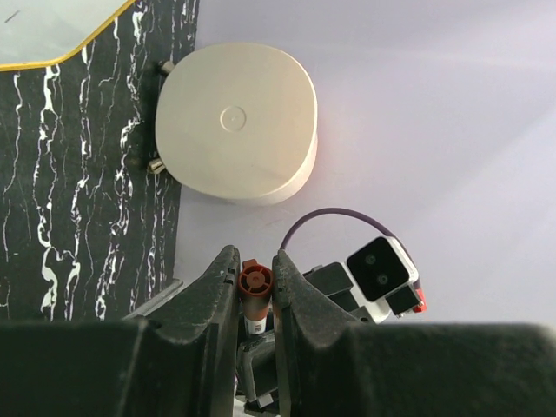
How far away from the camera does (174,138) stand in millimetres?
539

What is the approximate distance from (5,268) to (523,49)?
2.778ft

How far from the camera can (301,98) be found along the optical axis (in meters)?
0.526

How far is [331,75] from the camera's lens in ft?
2.412

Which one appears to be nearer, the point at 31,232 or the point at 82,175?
the point at 31,232

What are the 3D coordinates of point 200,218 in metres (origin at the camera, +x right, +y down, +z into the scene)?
(-0.158, 0.020, 0.757)

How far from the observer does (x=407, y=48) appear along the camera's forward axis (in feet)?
2.370

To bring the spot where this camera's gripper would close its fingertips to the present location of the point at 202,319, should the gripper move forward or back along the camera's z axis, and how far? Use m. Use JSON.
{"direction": "back", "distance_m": 0.069}

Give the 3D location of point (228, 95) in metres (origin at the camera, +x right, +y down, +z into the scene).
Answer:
(-0.072, -0.160, 0.535)

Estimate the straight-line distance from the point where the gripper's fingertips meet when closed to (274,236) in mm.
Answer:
606

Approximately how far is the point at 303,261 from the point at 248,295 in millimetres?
632

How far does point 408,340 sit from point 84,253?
46.0 cm

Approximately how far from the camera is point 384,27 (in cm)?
72.5

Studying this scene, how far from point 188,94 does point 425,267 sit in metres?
0.522

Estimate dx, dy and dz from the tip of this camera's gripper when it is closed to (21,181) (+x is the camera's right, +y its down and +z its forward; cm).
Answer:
(-21.5, -4.3, 16.7)

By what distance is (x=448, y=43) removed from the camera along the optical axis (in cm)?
71.4

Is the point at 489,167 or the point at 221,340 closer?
the point at 221,340

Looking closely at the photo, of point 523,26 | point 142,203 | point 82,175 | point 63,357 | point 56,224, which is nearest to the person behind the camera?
point 63,357

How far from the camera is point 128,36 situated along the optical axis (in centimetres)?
46.7

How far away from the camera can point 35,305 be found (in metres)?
0.352

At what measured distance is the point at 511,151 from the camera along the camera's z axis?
2.305ft

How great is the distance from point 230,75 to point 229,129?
0.260 ft

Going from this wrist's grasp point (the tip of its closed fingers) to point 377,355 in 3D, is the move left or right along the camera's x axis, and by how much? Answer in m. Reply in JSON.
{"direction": "right", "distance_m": 0.018}

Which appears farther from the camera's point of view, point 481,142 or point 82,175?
point 481,142

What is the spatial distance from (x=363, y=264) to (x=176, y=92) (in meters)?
0.385

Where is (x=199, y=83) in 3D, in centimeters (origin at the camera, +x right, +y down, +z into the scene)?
(-11.4, -18.0, 53.9)

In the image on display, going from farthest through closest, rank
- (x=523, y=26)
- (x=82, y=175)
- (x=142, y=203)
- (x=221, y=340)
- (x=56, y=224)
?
(x=523, y=26)
(x=142, y=203)
(x=82, y=175)
(x=56, y=224)
(x=221, y=340)
